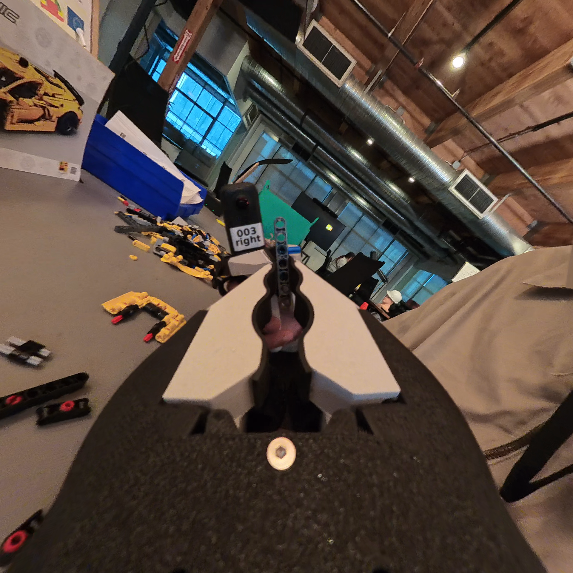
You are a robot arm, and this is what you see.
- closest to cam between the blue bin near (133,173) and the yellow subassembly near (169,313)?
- The yellow subassembly.
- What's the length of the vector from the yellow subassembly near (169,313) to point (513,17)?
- 370.6 centimetres.
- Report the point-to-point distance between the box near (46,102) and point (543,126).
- 416.0 centimetres.
